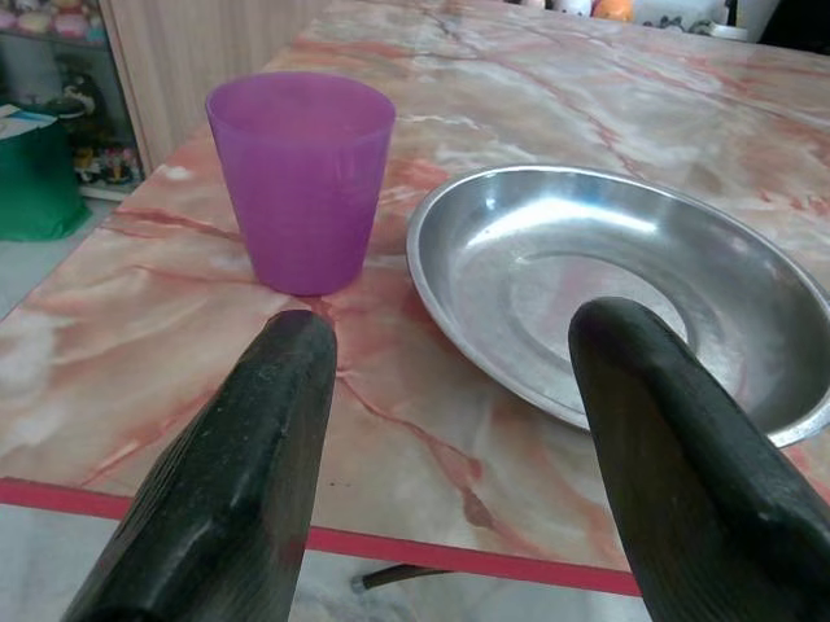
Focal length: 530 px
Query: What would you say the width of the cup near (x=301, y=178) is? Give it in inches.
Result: Somewhere near 2.5 in.
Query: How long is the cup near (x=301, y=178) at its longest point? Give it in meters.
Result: 0.100 m, roughly.
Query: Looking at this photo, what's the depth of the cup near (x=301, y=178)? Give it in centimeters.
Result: Around 19.7 cm.
